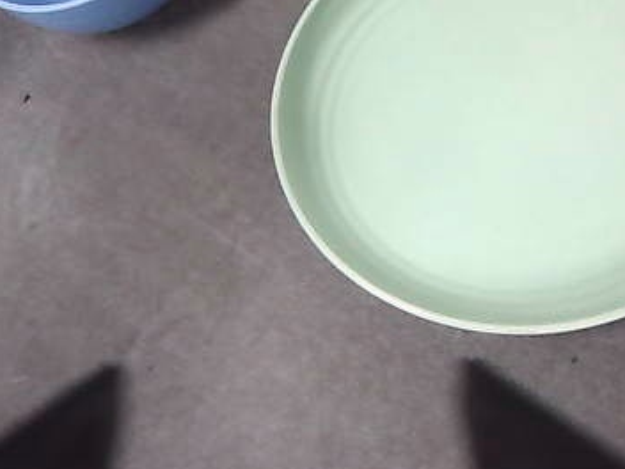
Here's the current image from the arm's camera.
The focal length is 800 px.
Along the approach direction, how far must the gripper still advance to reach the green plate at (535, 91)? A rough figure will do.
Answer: That'd be 23 centimetres.
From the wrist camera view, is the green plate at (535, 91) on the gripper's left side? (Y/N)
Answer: N
